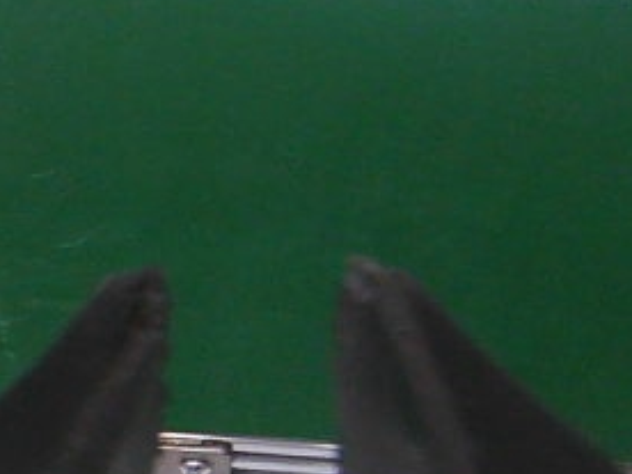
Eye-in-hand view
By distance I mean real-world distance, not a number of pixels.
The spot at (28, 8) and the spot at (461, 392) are 27.0 centimeters apart.
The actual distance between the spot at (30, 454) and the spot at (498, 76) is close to 27.0 centimeters.
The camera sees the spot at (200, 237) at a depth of 30.0 centimeters.
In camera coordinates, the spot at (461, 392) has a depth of 9.3 centimeters.
